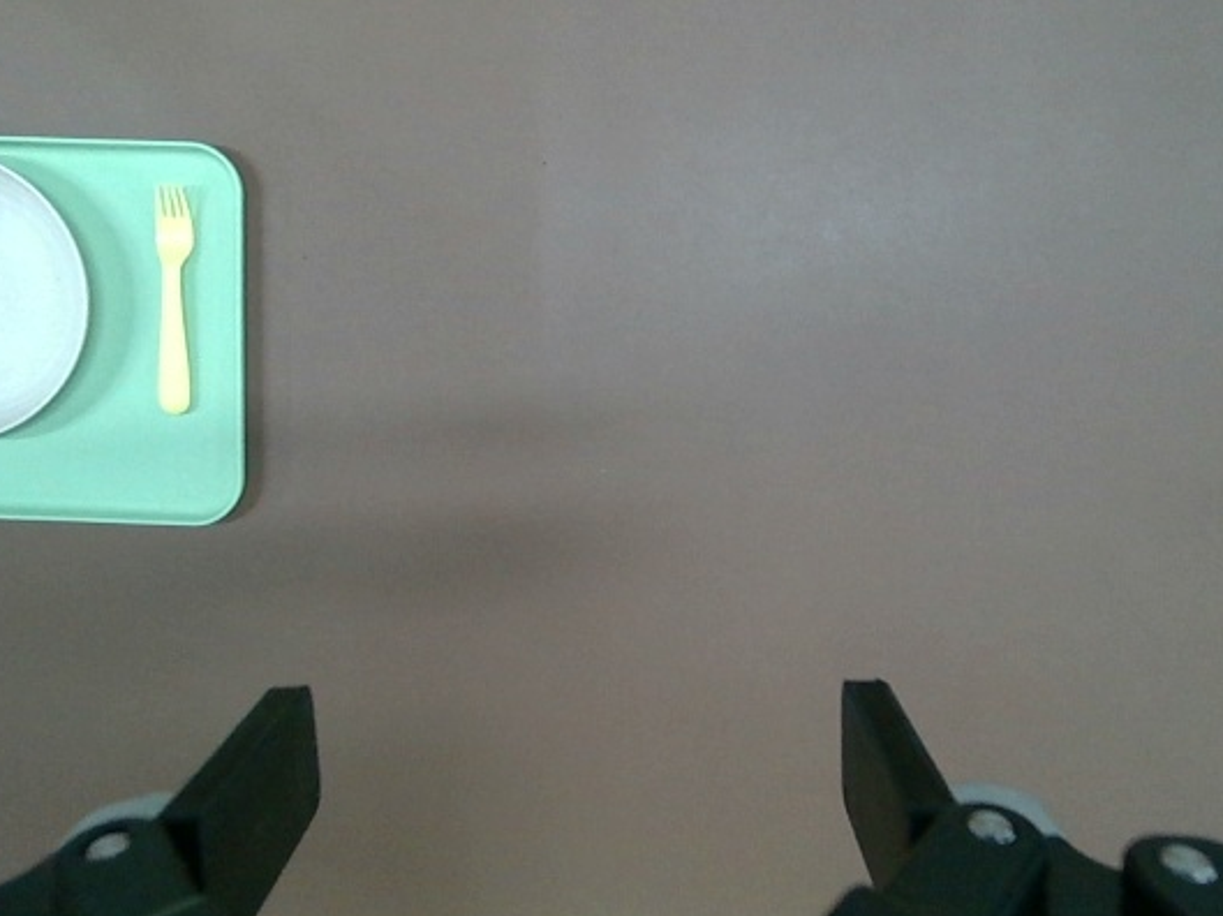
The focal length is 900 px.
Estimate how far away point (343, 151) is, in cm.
61.4
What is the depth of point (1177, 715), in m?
0.64
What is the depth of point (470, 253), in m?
0.62
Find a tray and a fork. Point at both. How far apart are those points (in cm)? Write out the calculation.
Tray: pixel (102, 459), depth ≈ 62.8 cm
Fork: pixel (174, 216), depth ≈ 61.3 cm
Offset in the image plane ≈ 17.9 cm
Depth offset = 62.8 - 61.3 = 1.5 cm
Total distance = √(offset in the image plane² + depth offset²) = √(17.9² + 1.5²) = 18.0 cm
